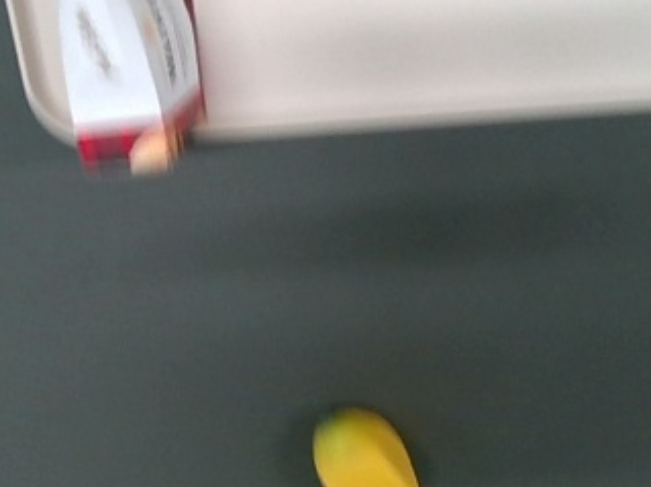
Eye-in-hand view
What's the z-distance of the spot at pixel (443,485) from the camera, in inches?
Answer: Its depth is about 20.2 in.
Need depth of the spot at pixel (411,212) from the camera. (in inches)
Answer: I'd say 17.2 in.
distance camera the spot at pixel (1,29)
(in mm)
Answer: It's about 386 mm away.
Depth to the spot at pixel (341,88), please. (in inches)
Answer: Roughly 16.0 in from the viewpoint.
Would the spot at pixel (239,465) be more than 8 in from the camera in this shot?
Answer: yes
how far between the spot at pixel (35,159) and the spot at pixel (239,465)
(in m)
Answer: approx 0.227 m
